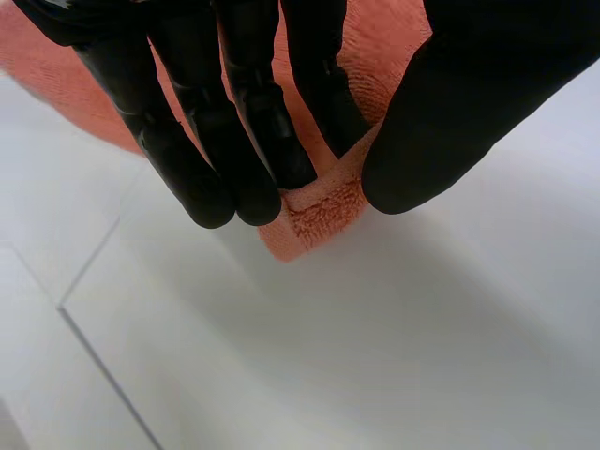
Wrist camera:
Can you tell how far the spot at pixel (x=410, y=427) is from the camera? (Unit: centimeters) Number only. 17.1
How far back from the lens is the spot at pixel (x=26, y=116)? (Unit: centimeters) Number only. 28.9
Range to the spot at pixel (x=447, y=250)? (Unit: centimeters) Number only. 17.5
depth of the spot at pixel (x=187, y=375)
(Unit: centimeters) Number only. 20.9
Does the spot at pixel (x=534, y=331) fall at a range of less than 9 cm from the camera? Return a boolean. False
